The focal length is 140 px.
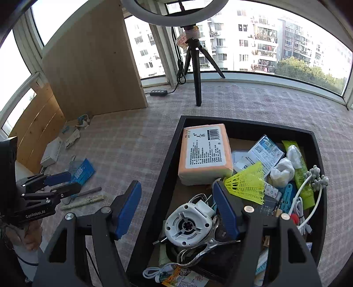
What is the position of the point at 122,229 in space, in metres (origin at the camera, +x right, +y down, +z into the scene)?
(-0.033, 0.050, 0.066)

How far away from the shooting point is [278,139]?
9.24 inches

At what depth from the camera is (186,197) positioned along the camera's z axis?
9.18 inches

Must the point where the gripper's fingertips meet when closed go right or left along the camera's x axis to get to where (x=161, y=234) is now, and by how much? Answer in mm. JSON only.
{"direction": "left", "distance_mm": 29}

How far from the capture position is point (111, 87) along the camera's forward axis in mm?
385

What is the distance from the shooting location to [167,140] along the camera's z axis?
1.059 ft

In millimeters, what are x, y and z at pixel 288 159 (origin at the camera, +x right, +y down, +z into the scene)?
(197, 22, 179)

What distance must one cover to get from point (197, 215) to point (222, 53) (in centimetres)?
48.4

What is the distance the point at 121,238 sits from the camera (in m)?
0.210

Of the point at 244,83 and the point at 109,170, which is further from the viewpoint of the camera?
the point at 244,83

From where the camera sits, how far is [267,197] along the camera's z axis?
159mm

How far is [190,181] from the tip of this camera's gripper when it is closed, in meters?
0.085

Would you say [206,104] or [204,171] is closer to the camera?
[204,171]

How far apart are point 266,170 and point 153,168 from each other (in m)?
0.223

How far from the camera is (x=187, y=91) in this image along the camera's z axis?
16.78 inches

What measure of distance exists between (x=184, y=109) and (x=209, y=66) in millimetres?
218

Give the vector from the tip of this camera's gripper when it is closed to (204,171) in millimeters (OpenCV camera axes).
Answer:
(39, -1, 64)

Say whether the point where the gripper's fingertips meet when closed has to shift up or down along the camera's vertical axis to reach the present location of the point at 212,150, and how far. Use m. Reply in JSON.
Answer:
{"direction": "up", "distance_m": 0.031}

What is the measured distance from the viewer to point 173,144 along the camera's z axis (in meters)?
0.252

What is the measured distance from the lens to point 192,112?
0.361 m

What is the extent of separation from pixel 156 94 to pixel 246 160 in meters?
0.365

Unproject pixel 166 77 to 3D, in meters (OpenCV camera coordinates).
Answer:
(-0.036, -0.254, 0.449)

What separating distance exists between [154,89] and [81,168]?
37.9 centimetres

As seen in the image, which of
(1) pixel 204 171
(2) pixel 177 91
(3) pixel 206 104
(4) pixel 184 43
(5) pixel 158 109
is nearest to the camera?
(1) pixel 204 171

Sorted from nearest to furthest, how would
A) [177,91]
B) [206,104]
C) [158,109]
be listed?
[206,104], [158,109], [177,91]

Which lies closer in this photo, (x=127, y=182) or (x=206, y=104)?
(x=127, y=182)

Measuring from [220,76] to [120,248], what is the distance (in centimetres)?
56.2
